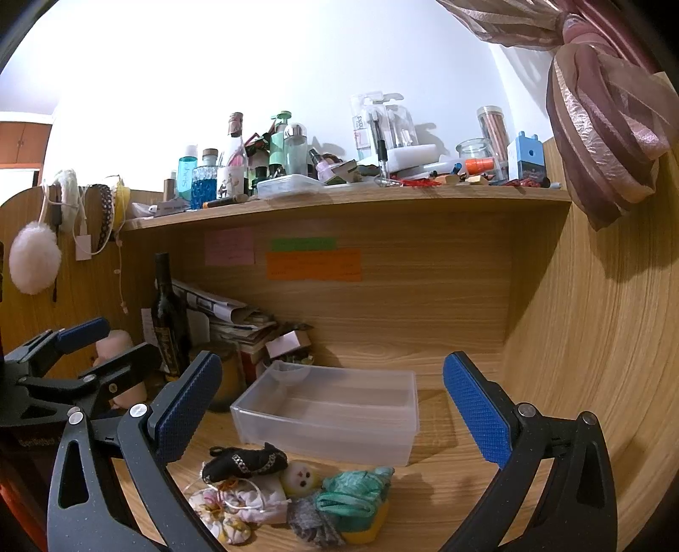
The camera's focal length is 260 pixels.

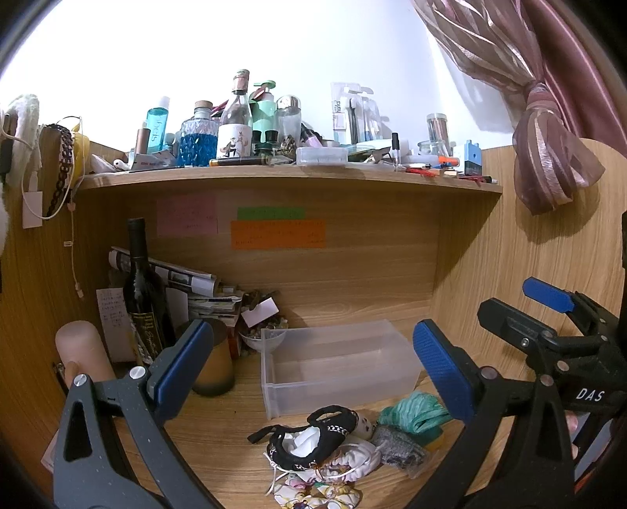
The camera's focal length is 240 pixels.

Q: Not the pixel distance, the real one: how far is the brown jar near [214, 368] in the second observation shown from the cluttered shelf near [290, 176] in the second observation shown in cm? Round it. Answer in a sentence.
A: It comes to 30 cm.
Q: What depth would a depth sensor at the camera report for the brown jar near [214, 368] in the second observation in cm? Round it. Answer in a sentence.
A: That's 31 cm.
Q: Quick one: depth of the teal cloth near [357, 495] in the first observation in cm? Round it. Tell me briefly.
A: Depth: 18 cm.
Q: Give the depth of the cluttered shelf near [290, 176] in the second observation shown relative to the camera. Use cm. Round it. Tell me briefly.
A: Around 29 cm.
